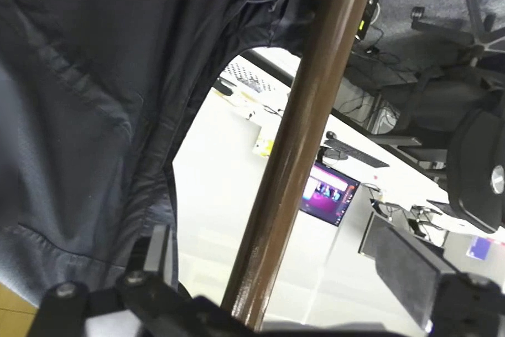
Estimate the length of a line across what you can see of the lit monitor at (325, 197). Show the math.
Actual size ≈ 34.8 cm
Edges: (317, 217), (337, 172)
Apparent size = √((337 - 317)² + (217 - 172)²) = 49 px
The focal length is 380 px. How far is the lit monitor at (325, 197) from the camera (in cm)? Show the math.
Distance from the camera = focal length × actual size / apparent size = 380 × 34.8 / 49 = 269.9 cm
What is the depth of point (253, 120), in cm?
252.8
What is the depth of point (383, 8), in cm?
205.9
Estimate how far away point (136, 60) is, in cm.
27.2
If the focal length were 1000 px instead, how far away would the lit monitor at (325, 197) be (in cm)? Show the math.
Distance from the camera = focal length × actual size / apparent size = 1000 × 34.8 / 49 = 710.2 cm
